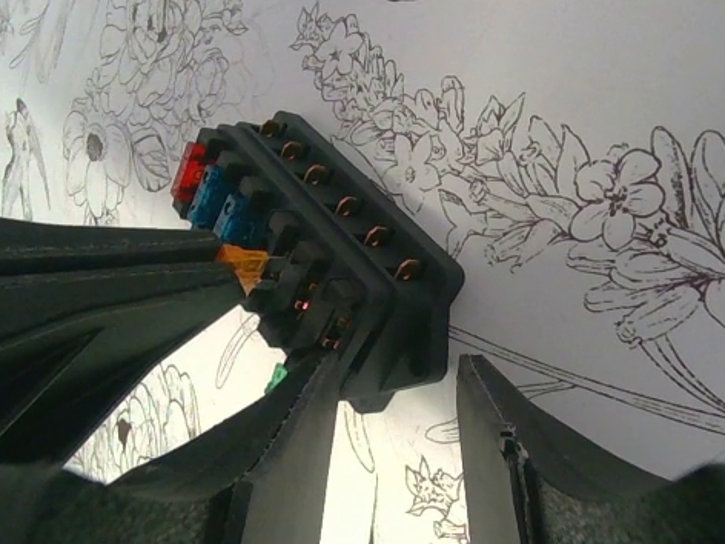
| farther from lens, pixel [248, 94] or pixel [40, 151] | pixel [40, 151] |
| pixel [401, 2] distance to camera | 17.9 cm |
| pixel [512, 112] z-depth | 14.9 cm |
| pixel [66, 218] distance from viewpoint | 36.9 cm |
